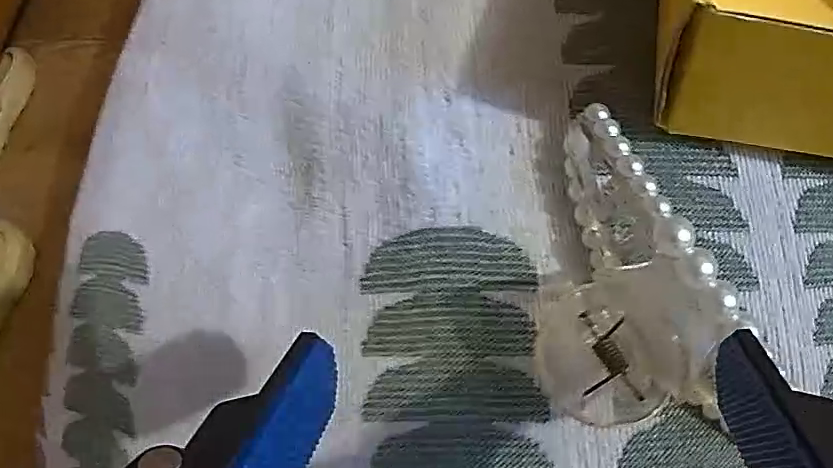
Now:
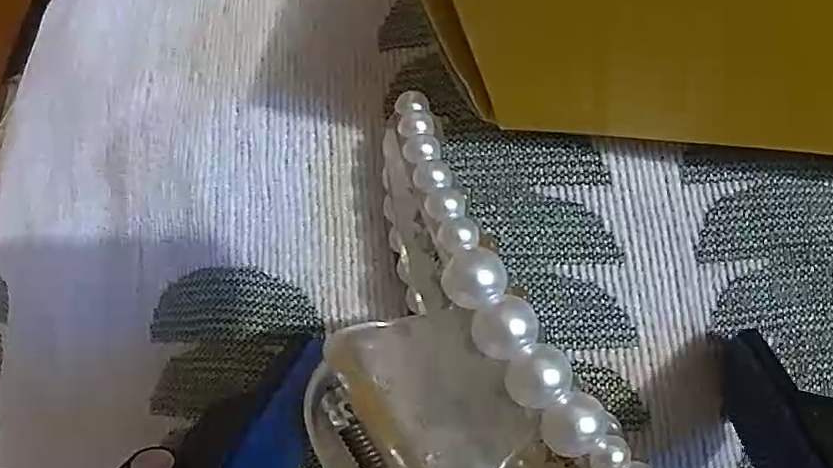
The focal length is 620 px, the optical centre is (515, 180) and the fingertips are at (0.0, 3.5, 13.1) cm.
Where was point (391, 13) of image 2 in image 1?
[570, 35]
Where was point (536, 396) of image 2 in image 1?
[719, 314]
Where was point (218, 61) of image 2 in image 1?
[421, 56]
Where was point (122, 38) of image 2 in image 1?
[292, 24]
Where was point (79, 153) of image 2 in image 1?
[243, 124]
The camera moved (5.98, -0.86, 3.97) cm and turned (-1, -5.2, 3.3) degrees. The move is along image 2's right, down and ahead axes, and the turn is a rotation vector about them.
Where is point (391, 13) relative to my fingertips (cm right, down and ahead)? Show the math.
Same point in image 1: (570, 35)
Lens distortion: small
Without the rotation = (570, 35) rotated by (1, 5.2, -3.3) degrees = (619, 17)
Shift in x = 619 - 391 = 228 px
Pixels from centre = 619 - 515 = 104 px
Depth = (focal length * move right - pixels from centre * move ahead) / shift = (620 * 5.98 - 104 * 3.97) / 228 = (3707.6 - 412.88) / 228 = 3294.72 / 228 = 14.5 cm
Right of the camera: about -3.0 cm
Down from the camera: about -4.1 cm
From the fingertips = (right, down, depth) - fingertips = (-3.0, -4.1, 14.5) - (0.0, 3.5, 13.1) = (-3.0, -7.6, 1.4) cm
Between the fingers? no
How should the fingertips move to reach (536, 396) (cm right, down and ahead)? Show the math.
Same point in image 1: (719, 314)
Lens distortion: small
Without the rotation = (719, 314) rotated by (1, 5.2, -3.3) degrees = (790, 293)
Shift in x = 790 - 536 = 254 px
Pixels from centre = 790 - 515 = 275 px
Depth = (focal length * move right - pixels from centre * move ahead) / shift = (620 * 5.98 - 275 * 3.97) / 254 = (3707.6 - 1091.75) / 254 = 2615.85 / 254 = 10.3 cm
Right of the camera: about 0.4 cm
Down from the camera: about 3.8 cm
From the fingertips = (right, down, depth) - fingertips = (0.4, 3.8, 10.3) - (0.0, 3.5, 13.1) = (0.4, 0.3, -2.8) cm
Between the fingers? maybe
